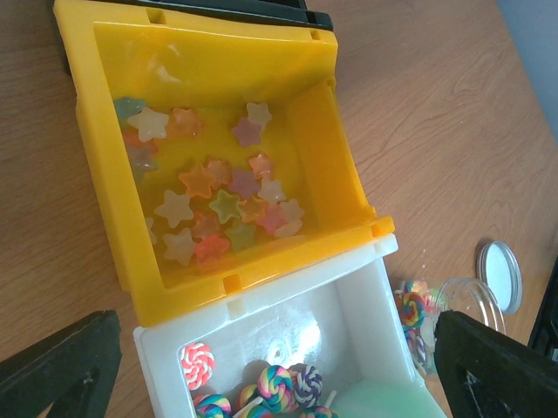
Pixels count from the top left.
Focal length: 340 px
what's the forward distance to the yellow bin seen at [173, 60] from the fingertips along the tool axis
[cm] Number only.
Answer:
10.5
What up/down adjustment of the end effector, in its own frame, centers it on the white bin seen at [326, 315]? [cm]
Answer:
down by 10.5
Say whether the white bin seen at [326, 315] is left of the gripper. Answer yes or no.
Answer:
No.
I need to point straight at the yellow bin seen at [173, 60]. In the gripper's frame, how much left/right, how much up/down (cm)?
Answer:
left by 5.0, up by 6.8
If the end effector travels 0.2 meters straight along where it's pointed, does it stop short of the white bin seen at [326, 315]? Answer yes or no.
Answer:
No.
